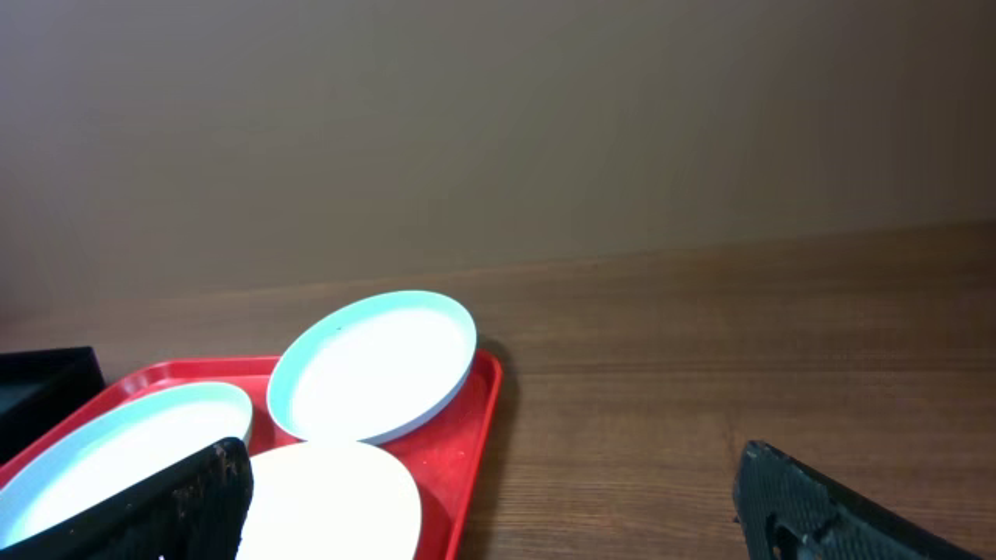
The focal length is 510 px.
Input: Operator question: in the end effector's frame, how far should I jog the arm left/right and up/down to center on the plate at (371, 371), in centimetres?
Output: Left 11 cm, then down 19 cm
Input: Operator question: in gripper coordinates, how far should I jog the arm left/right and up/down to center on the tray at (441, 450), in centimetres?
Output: Left 4 cm, then down 19 cm
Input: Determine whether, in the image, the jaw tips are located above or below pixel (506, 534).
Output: Above
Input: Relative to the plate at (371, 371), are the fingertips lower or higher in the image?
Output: Lower
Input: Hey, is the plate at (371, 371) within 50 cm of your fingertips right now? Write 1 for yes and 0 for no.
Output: 1
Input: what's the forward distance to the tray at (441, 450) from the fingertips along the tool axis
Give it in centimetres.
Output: About 21 cm
